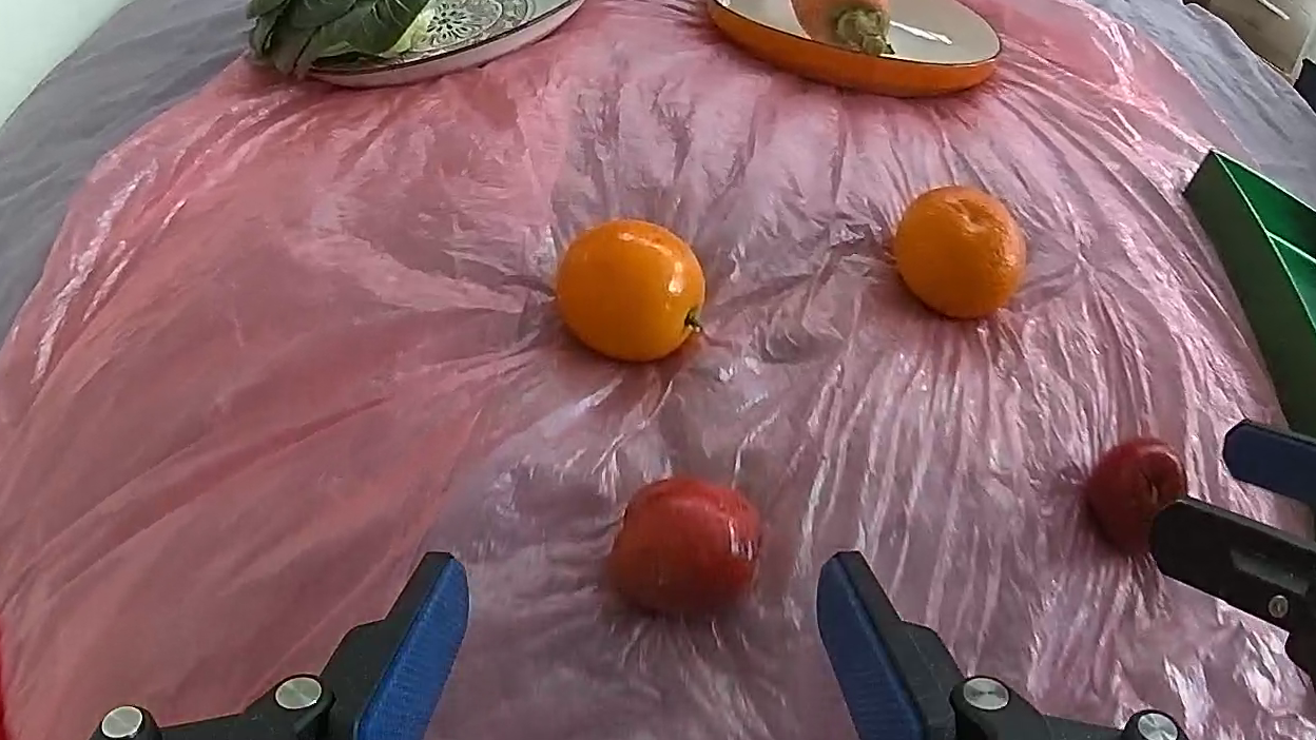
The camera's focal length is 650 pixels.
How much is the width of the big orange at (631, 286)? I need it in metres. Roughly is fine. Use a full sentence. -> The width across the big orange at (631, 286) works out to 0.04m.
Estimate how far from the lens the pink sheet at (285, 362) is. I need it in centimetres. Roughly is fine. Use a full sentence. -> The pink sheet at (285, 362) appears at a camera distance of 16cm.
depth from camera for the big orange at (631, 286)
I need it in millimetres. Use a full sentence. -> The big orange at (631, 286) appears at a camera distance of 168mm.
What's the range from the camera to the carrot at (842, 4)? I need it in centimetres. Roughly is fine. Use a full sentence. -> The range from the camera to the carrot at (842, 4) is 26cm.
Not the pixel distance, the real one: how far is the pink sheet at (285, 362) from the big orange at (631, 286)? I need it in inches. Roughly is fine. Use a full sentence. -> Going straight from the pink sheet at (285, 362) to the big orange at (631, 286) covers 4in.
